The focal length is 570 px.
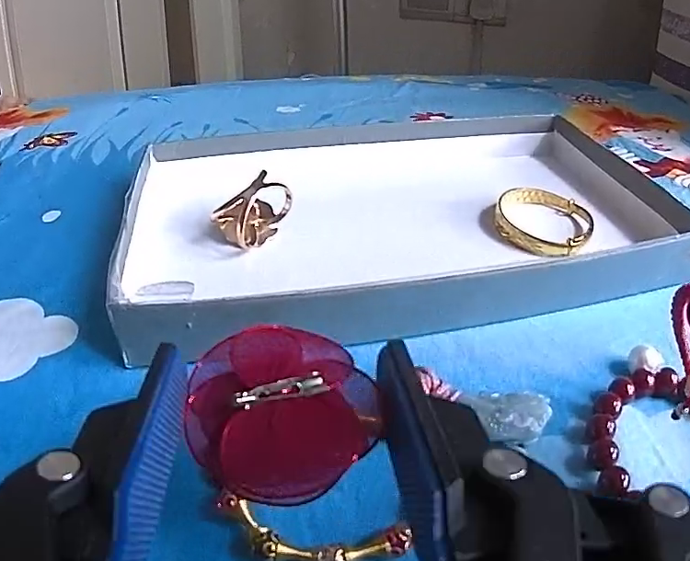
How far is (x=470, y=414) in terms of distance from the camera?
9.9 centimetres

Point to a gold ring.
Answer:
(253, 212)

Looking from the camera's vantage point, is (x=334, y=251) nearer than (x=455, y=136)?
Yes

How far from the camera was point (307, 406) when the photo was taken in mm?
116

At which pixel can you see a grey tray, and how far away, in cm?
(377,300), 22.1 cm

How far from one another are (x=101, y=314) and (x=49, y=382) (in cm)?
4.8

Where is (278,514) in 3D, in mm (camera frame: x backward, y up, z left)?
(-170, -75, 20)

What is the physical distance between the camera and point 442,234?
0.305 m

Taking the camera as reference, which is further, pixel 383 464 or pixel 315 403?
pixel 383 464

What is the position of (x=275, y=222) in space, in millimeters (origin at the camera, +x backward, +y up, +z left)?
(-296, 31, 36)

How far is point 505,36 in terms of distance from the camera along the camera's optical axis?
2.766ft

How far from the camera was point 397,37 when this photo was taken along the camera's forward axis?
0.857 m

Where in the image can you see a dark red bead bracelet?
[672,442]

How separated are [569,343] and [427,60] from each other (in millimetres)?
747

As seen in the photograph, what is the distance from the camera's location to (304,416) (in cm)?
11.6

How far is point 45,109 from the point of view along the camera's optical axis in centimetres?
47.6

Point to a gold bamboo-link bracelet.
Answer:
[329, 558]

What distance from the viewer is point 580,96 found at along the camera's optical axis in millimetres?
553

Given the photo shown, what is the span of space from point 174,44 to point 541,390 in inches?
33.31

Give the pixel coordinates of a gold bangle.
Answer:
[545,219]

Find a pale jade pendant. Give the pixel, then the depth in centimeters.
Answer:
[511, 410], 19.1 centimeters

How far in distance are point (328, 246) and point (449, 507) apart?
0.225m

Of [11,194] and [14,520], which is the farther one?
[11,194]
